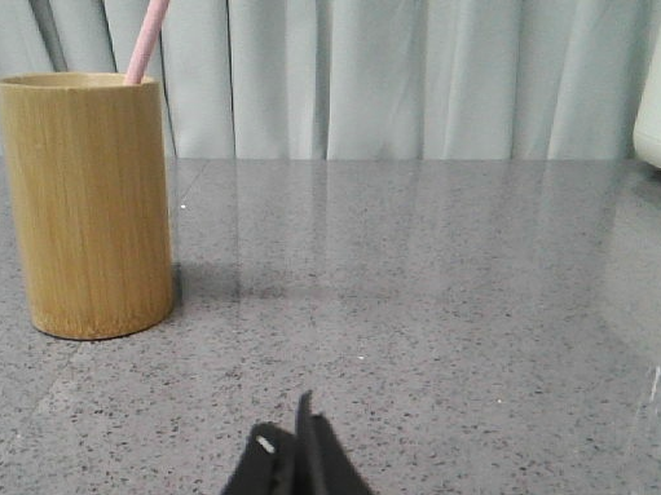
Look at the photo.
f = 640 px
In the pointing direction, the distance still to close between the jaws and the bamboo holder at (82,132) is 21 cm.
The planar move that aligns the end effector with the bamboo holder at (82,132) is 10 cm left and 4 cm up.
